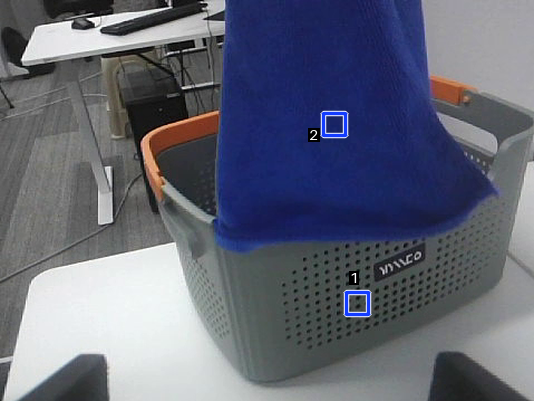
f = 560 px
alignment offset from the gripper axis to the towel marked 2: 53 mm right, then 14 mm up
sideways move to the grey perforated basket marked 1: 91 mm right
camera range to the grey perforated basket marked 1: 518 mm
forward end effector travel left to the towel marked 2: 291 mm
